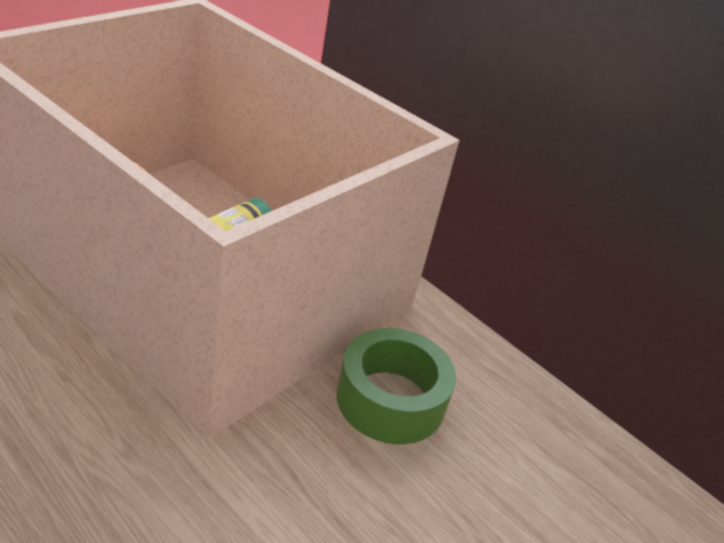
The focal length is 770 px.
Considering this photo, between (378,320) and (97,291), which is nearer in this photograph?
(97,291)

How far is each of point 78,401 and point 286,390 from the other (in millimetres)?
193

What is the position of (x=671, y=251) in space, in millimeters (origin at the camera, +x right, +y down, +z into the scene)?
(365, -23, 906)

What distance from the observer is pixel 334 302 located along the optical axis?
0.740 m

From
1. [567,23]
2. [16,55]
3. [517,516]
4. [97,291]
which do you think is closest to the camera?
[517,516]

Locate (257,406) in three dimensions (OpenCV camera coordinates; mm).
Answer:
(-100, 129, 734)

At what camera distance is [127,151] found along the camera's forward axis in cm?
96.0

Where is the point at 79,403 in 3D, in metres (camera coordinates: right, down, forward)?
(-0.258, 0.121, 0.702)

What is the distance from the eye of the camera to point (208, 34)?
93.2 centimetres

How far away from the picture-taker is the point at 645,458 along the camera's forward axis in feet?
2.523

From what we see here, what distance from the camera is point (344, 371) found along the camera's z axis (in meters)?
0.729

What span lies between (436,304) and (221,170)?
0.346 m

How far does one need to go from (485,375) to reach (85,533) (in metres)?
0.425

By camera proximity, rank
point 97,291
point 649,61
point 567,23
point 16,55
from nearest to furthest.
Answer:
point 97,291
point 16,55
point 649,61
point 567,23

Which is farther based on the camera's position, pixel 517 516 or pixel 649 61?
pixel 649 61

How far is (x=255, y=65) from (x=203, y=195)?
18.9cm

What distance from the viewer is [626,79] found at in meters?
0.876

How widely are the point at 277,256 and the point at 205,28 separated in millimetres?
437

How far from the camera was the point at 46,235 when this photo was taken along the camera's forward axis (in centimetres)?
76.6

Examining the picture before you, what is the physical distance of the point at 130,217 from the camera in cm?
63.9

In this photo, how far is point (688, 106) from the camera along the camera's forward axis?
83.5 centimetres

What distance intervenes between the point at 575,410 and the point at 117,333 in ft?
1.552

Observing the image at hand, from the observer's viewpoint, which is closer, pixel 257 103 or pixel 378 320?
pixel 378 320
